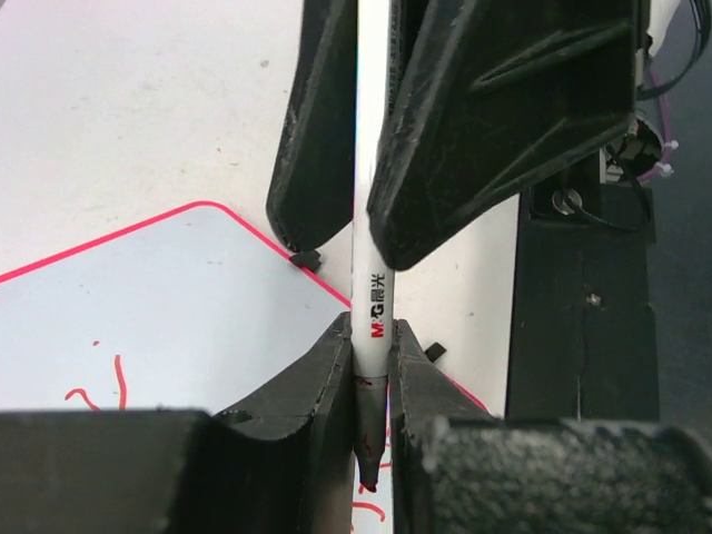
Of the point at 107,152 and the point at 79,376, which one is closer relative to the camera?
the point at 79,376

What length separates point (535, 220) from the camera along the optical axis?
1.587ft

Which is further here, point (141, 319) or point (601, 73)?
point (141, 319)

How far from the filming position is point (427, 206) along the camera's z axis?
0.298ft

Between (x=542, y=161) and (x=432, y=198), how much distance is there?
38mm

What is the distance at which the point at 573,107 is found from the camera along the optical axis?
11.6 centimetres

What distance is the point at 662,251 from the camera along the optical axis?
0.456 meters

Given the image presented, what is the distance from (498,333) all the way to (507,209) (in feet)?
0.441

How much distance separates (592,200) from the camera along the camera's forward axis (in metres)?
0.482

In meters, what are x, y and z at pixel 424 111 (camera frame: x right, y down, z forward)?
(0.013, -0.028, 0.087)

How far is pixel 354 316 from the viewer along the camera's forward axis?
115 mm

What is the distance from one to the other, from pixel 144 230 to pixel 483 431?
450 millimetres

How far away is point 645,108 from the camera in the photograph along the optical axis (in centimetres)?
52.6

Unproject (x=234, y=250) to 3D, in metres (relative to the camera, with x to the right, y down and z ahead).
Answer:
(-0.111, -0.015, 0.454)

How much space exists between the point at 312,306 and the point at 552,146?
1.100ft

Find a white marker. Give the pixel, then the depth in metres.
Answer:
(372,323), 0.114 metres

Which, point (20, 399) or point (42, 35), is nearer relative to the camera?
point (20, 399)

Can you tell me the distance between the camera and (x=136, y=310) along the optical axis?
37.4 centimetres
